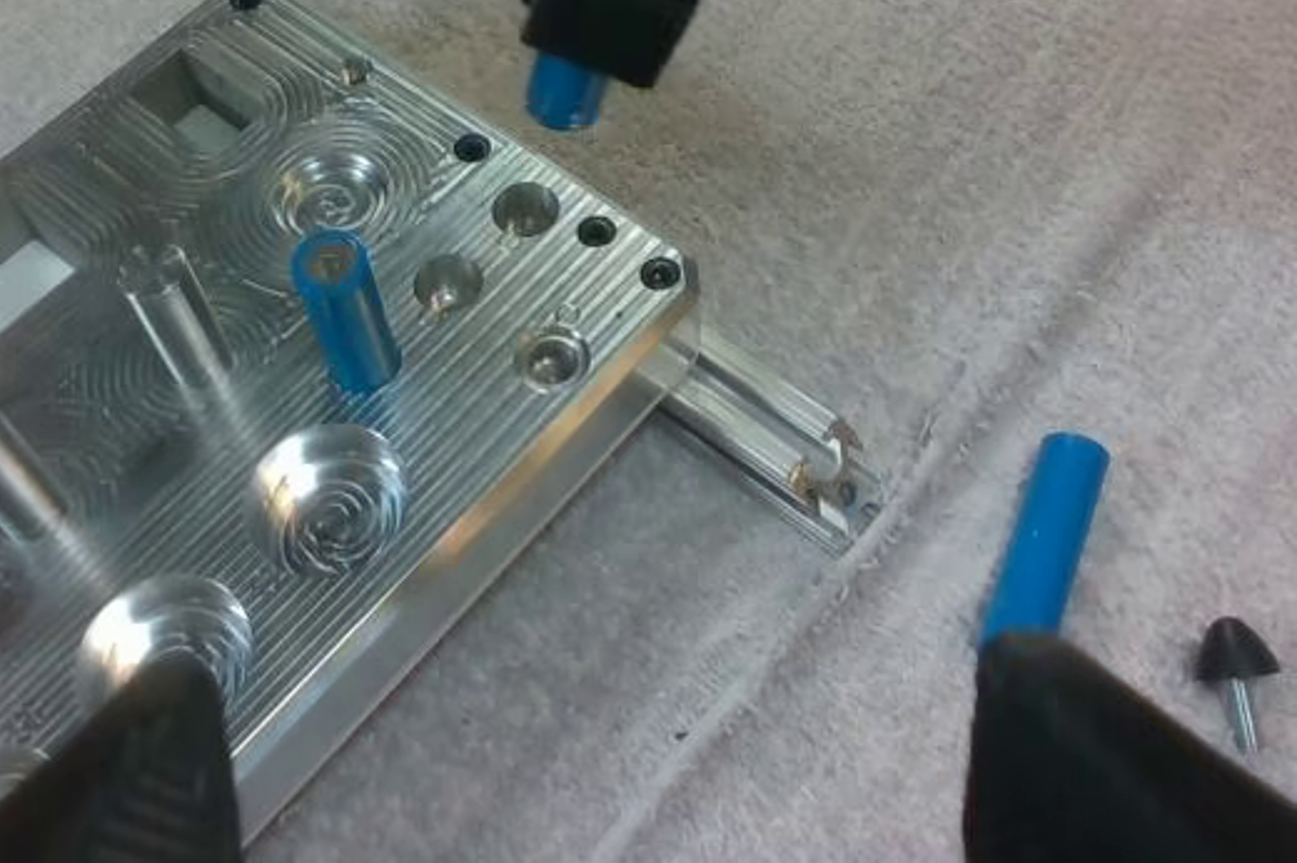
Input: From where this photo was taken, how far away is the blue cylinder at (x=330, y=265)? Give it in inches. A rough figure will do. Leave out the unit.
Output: 14
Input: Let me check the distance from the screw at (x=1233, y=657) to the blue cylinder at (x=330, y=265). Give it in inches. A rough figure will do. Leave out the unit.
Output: 9
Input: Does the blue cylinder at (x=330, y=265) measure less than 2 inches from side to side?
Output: yes
